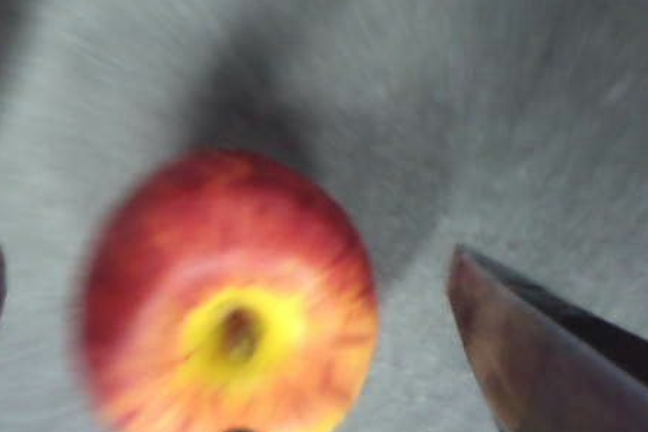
Input: distance gripper fingertips→the apple, in inches?
Output: Close to 0.5 inches.
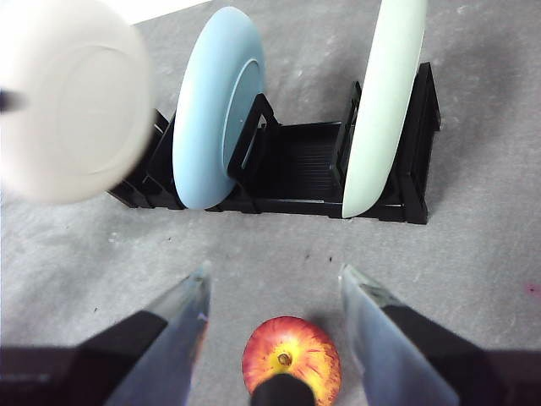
Input: distance gripper fingertips→the blue plate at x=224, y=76, in inches?
Output: Close to 8.8 inches.
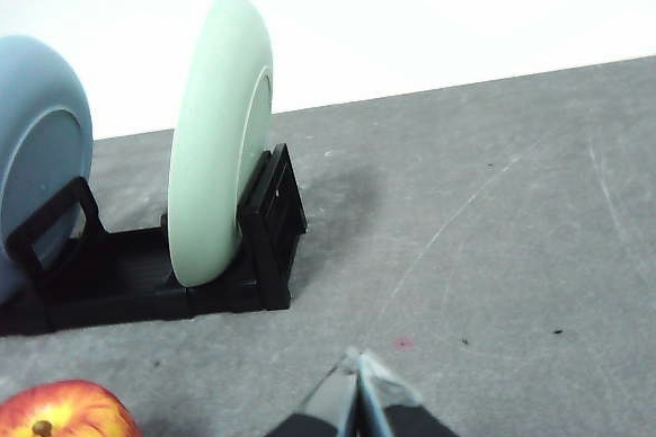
Input: distance gripper fingertips→the apple, in inches?
Output: Close to 6.1 inches.
